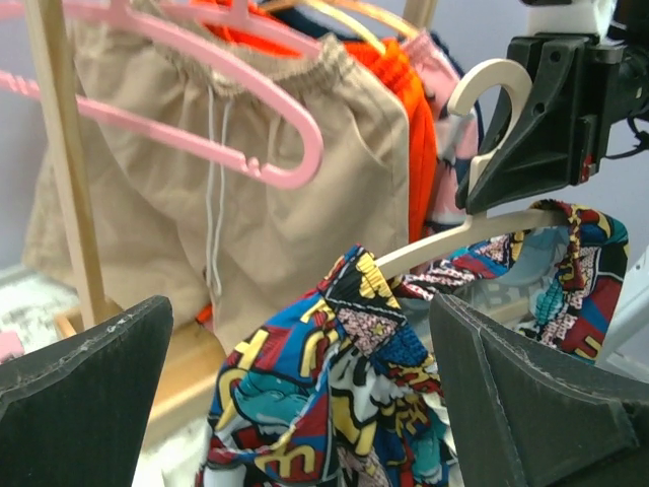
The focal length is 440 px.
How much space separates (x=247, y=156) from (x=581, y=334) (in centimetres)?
40.6

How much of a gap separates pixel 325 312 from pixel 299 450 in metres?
0.092

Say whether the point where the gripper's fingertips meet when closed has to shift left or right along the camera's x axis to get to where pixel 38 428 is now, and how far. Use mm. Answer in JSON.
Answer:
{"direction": "left", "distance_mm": 43}

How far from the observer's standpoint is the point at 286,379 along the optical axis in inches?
10.92

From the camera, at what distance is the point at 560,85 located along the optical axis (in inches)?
11.19

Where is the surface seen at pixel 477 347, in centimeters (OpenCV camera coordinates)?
(3.7, 2.5, 10.6)

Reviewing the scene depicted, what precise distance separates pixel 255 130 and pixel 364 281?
0.990 feet

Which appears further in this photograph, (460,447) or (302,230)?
(302,230)

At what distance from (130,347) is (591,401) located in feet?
0.337

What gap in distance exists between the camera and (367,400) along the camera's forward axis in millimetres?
327

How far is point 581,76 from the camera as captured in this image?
0.287 meters

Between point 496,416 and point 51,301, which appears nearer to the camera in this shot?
point 496,416

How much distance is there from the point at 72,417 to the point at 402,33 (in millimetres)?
570

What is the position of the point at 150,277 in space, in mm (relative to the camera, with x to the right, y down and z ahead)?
(-284, 56, 713)

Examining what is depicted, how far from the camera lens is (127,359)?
111 mm

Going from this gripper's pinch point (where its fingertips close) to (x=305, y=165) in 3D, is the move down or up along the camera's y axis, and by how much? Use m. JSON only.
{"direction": "up", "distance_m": 0.089}

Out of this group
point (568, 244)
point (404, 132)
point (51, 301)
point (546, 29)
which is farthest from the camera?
point (51, 301)

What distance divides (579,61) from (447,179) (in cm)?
27.8

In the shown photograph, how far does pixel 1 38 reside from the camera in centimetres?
56.9

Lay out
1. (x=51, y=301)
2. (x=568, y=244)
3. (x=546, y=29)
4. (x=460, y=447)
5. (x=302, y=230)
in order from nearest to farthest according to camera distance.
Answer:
(x=460, y=447) → (x=546, y=29) → (x=568, y=244) → (x=302, y=230) → (x=51, y=301)

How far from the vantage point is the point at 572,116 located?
0.297m

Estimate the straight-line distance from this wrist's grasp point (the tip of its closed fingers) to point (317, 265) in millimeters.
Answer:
425

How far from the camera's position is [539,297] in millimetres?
391

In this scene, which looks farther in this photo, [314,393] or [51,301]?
[51,301]

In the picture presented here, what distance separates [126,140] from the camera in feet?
1.778

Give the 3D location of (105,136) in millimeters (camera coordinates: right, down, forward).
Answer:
(-274, -134, 549)

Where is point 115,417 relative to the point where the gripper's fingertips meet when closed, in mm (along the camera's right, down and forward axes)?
(-44, 21, -44)
